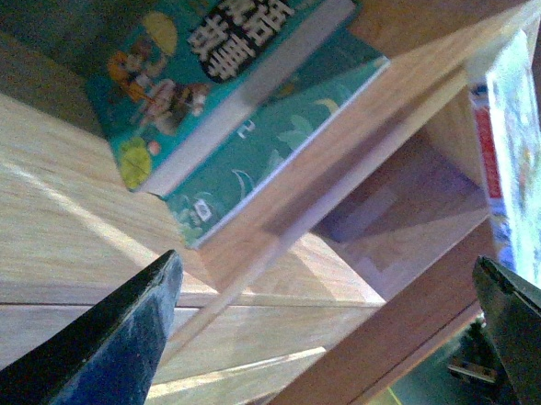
What direction, left or right, puts the gripper in line with the teal books @ (231, 64)?
Should be left.
how much further forward from the fingertips to the teal books @ (231, 64)
[m]
0.233 m more.
In the tool frame, what's the up-or-down component of the offset to the teal books @ (231, 64) from the tool axis in m?
0.008 m up relative to the gripper axis.
